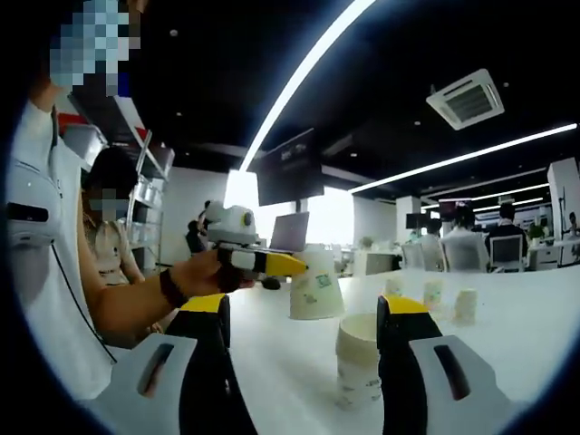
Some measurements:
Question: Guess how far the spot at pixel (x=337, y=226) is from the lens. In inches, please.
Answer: 227.1 in

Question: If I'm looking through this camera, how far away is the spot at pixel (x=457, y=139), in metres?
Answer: 2.714 m

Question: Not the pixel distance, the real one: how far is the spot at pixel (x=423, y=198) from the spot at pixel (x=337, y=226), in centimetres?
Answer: 334.5 cm

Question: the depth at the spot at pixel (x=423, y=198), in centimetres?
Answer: 577.3 cm

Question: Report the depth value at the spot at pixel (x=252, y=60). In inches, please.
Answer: 69.9 in

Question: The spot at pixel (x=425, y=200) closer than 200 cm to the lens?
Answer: no

